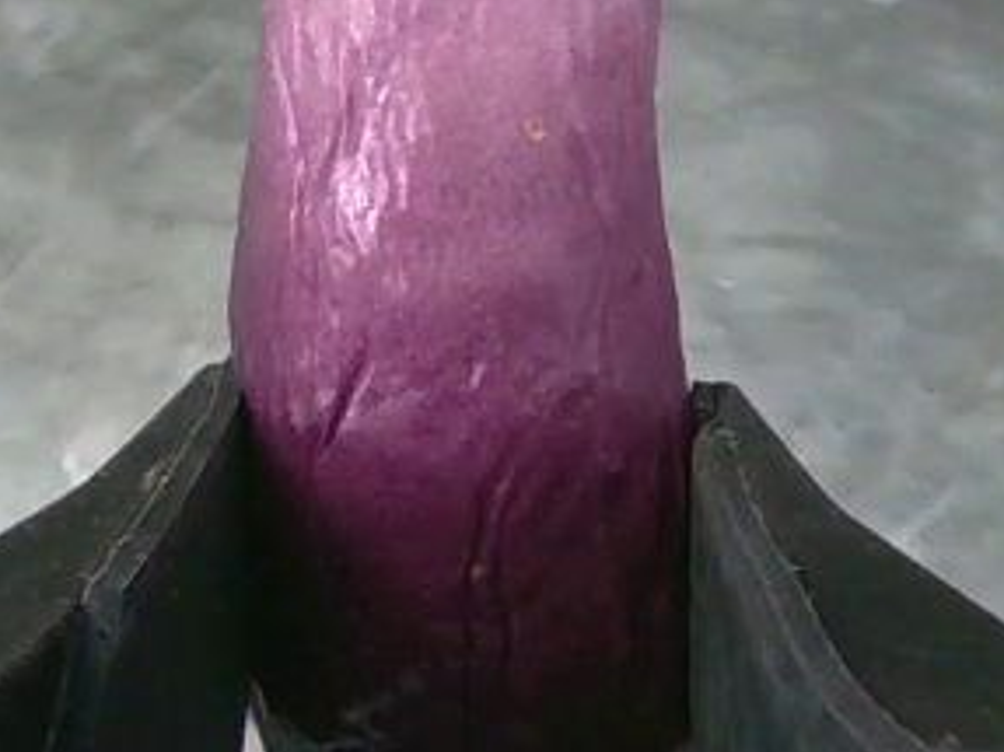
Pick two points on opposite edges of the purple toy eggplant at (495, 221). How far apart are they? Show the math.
True size ≈ 3.6 cm
Opposite edges: (235, 237), (664, 211)
Size in the image = √((664 − 235)² + (237 − 211)²) = 430 px
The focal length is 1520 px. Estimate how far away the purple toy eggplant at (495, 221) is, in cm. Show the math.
Depth = focal length × true size ÷ size in the image = 1520 × 3.6 ÷ 430 = 12.7 cm
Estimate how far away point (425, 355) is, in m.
0.119
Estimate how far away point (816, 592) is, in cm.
9.0
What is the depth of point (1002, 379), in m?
0.293
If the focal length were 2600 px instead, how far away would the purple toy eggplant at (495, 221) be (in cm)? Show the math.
Depth = focal length × true size ÷ size in the image = 2600 × 3.6 ÷ 430 = 21.8 cm
